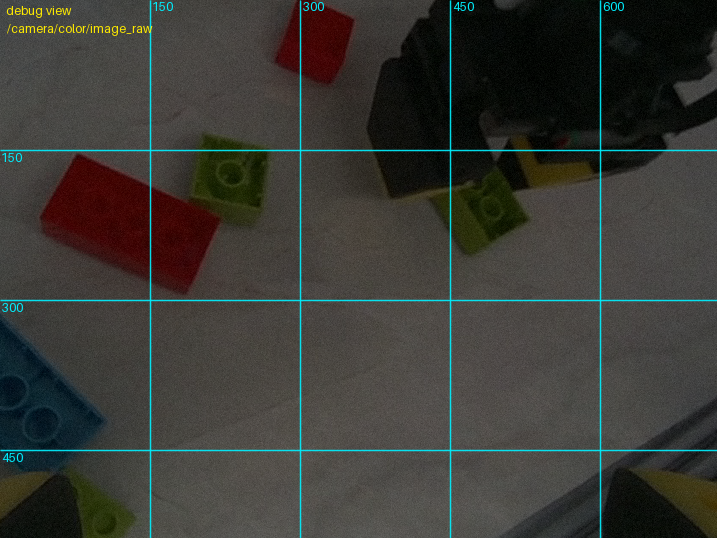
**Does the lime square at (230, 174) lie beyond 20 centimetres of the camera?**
yes

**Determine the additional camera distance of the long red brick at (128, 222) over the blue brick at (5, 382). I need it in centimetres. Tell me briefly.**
The gap is 3.5 centimetres.

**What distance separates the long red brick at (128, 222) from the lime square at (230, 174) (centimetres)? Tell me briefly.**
Best guess: 5.2 centimetres.

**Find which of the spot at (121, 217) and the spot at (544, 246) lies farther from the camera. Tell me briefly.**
It's the spot at (544, 246).

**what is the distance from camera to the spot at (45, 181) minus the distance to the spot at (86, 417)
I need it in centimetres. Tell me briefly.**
4.2 centimetres behind.

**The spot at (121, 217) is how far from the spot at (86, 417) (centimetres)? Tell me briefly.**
Close to 8.0 centimetres.

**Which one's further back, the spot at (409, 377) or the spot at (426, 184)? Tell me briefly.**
It's the spot at (409, 377).

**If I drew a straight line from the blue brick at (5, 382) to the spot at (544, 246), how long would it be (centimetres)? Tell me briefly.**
approx 27.0 centimetres

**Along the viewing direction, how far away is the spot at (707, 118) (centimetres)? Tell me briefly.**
The depth is 25.2 centimetres.

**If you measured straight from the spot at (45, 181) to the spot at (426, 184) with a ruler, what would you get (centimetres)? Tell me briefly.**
About 16.0 centimetres.

